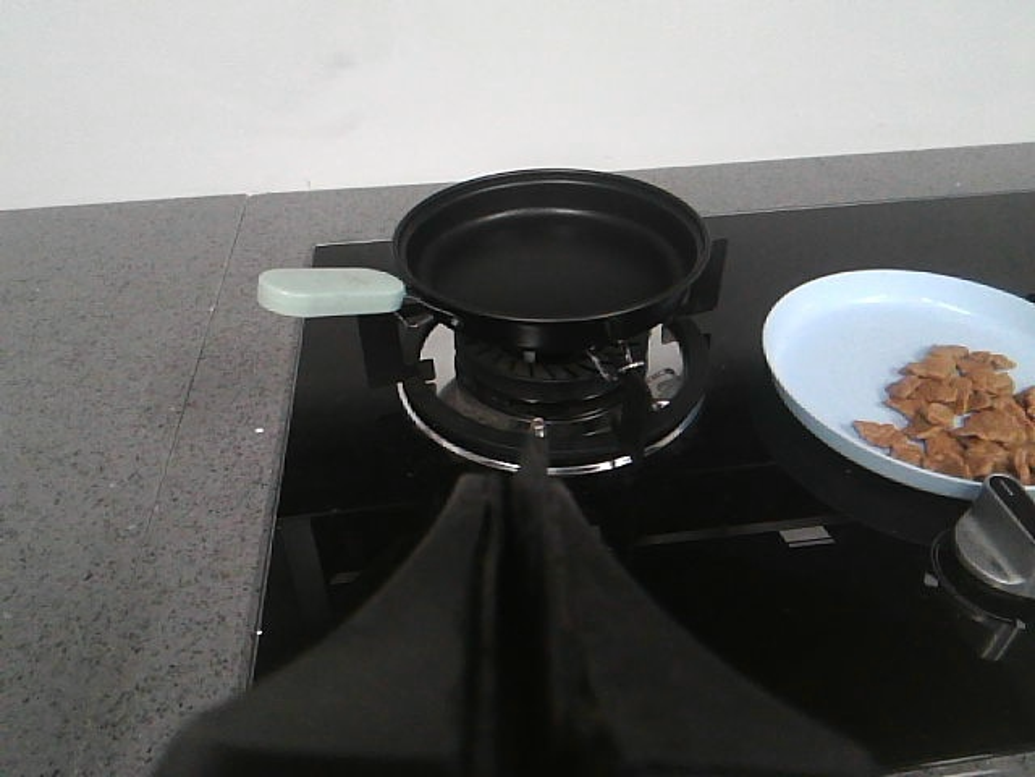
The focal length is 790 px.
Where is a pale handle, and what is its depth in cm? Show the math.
Location: (308, 292)
Edge pixels: (257, 292), (405, 292)
Apparent size = 405 − 257 = 148 px
Real size ≈ 6.2 cm
Distance from the camera = focal length × real size / apparent size = 790 × 6.2 / 148 = 33.1 cm
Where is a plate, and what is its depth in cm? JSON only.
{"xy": [838, 335], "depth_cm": 47.7}
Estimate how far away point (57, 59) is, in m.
0.577
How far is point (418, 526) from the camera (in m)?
0.372
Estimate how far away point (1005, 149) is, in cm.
71.5
